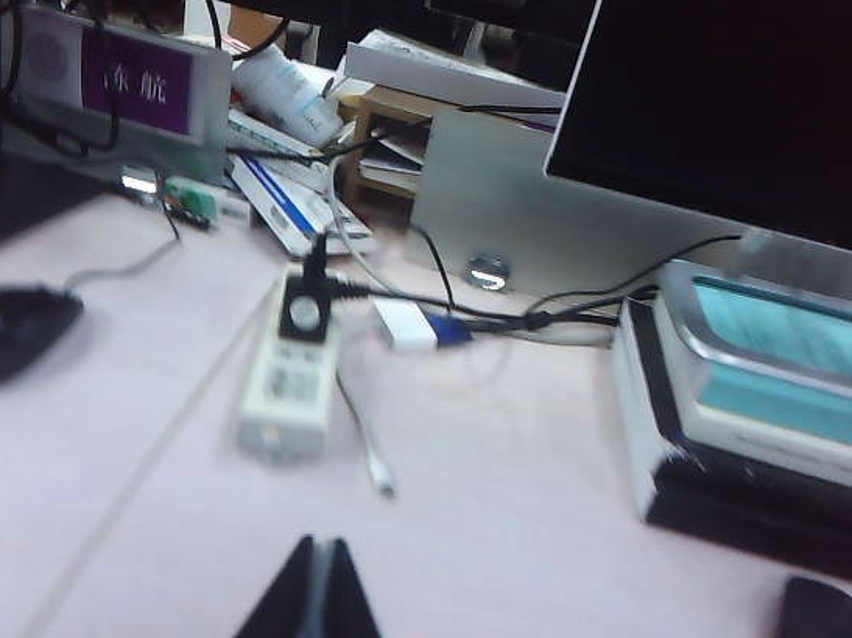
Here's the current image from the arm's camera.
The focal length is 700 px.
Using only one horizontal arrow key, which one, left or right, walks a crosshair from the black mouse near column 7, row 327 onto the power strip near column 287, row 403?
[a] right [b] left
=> [a]
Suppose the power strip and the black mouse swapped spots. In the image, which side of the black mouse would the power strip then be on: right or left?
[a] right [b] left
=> [b]
